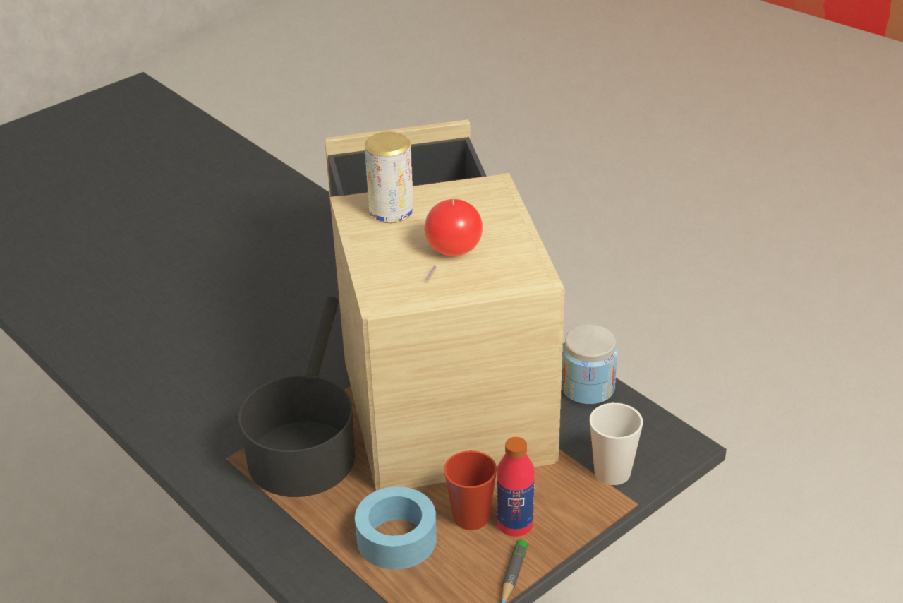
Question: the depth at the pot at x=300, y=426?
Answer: 6.9 feet.

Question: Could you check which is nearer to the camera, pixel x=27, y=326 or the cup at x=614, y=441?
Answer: The cup at x=614, y=441.

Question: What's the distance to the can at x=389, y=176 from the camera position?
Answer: 6.3 feet.

